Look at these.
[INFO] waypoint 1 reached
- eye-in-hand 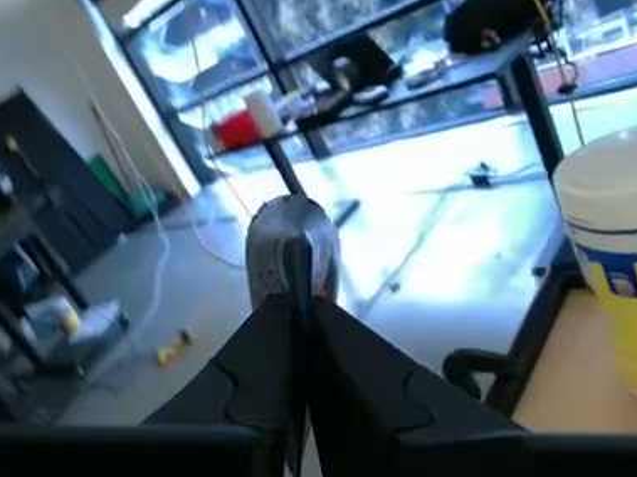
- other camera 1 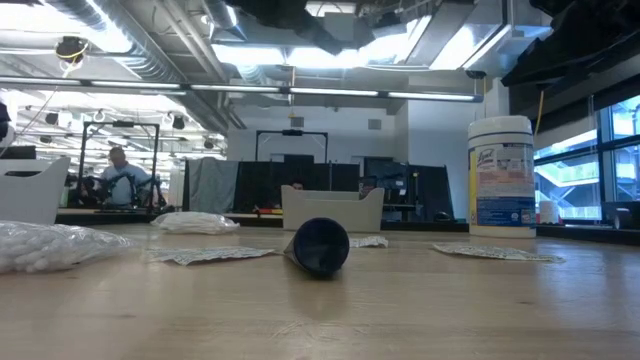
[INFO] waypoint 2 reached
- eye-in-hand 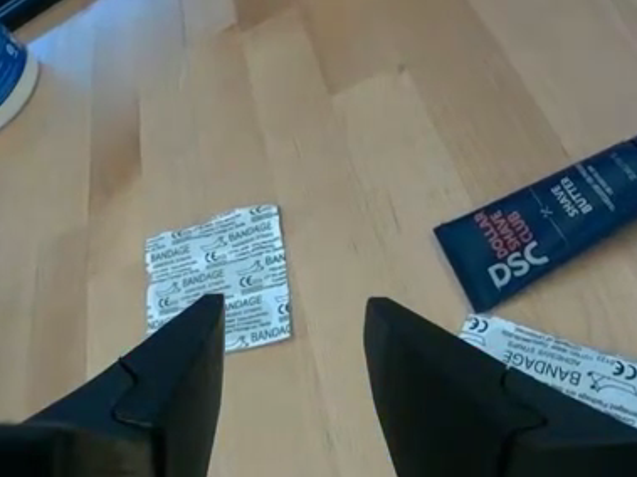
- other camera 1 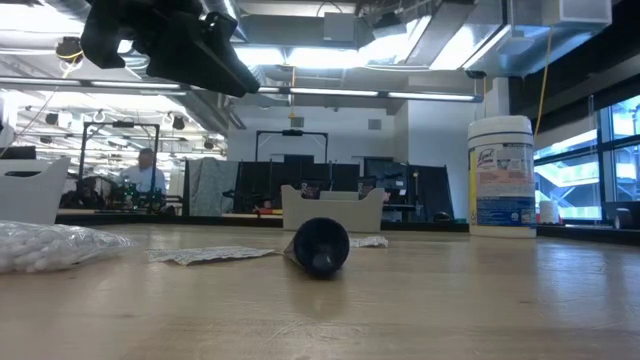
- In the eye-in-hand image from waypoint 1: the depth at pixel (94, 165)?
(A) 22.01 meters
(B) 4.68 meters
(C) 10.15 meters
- B
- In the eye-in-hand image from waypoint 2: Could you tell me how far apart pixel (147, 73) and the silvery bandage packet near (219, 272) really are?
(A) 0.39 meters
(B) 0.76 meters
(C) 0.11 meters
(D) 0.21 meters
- D
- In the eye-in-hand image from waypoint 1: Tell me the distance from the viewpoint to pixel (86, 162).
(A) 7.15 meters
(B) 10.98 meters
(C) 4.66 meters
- C
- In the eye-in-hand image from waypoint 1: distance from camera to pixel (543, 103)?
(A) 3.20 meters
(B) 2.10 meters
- B
